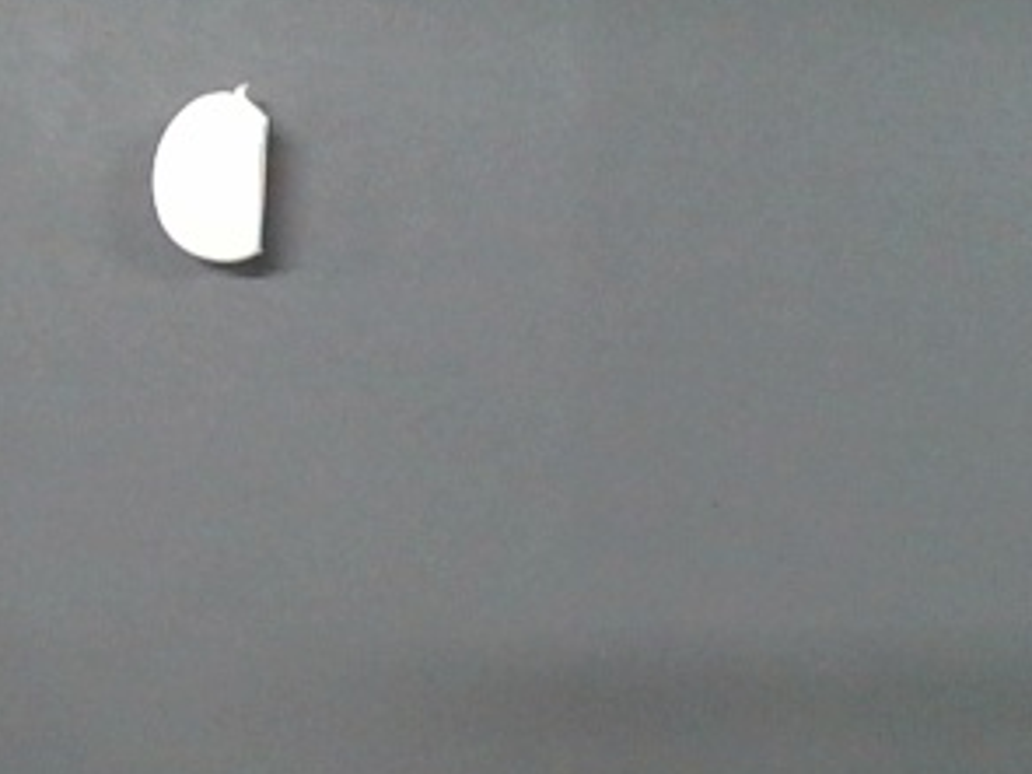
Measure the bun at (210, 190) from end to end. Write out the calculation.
Real size ≈ 6.5 cm
Edge pixels: (206, 263), (217, 92)
Size in pixels = √((217 − 206)² + (263 − 92)²) = 171 px
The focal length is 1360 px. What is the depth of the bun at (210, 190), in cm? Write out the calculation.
Depth = focal length × real size ÷ size in pixels = 1360 × 6.5 ÷ 171 = 51.7 cm
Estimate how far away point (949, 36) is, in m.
0.534
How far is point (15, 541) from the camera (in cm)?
57.3
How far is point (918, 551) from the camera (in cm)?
57.1
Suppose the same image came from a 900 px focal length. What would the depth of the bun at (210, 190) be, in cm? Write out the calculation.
Depth = focal length × real size ÷ size in pixels = 900 × 6.5 ÷ 171 = 34.2 cm
